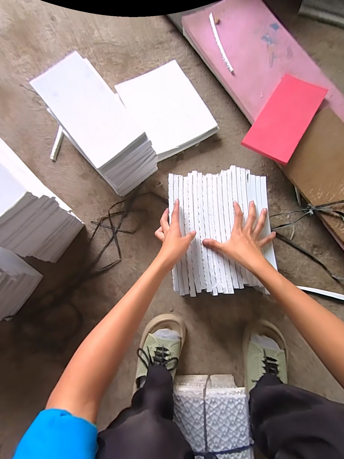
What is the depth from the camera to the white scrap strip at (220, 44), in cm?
61.4
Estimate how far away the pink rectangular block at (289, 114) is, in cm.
55.2
